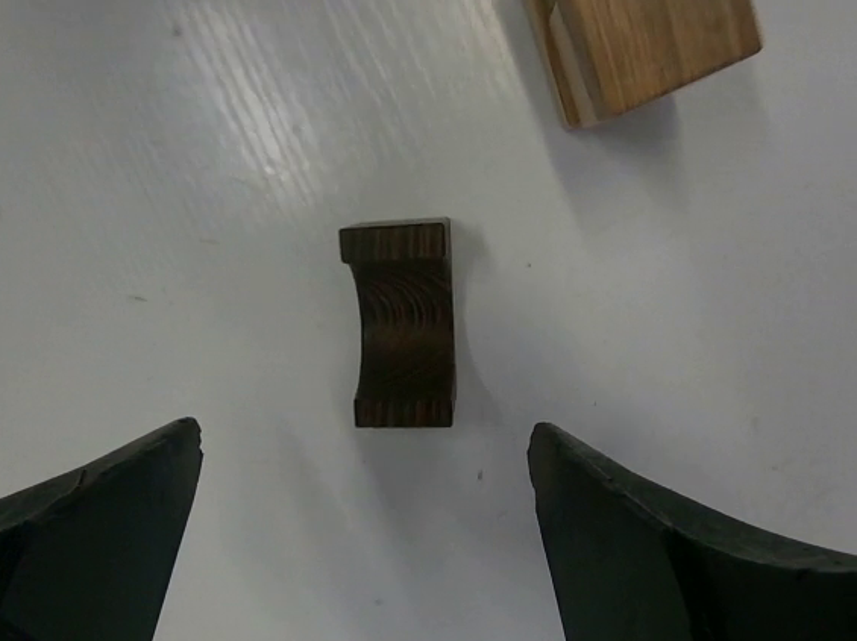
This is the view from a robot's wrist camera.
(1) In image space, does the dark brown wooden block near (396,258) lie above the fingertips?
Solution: yes
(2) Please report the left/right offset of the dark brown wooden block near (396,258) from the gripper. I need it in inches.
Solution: right 0.3 inches
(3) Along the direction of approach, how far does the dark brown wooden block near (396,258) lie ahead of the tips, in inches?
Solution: approximately 1.8 inches
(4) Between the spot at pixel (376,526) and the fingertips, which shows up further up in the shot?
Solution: the fingertips
